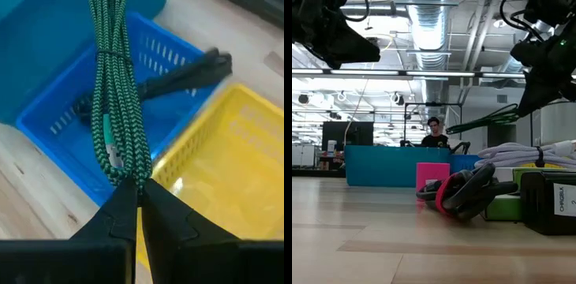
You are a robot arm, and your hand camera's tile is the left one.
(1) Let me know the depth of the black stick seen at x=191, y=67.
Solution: 20.9 centimetres
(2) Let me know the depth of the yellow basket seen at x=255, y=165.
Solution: 25.0 centimetres
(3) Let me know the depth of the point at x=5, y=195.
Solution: 24.8 centimetres
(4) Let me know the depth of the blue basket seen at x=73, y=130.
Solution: 26.7 centimetres
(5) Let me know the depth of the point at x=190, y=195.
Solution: 24.3 centimetres
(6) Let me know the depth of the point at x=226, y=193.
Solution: 24.2 centimetres
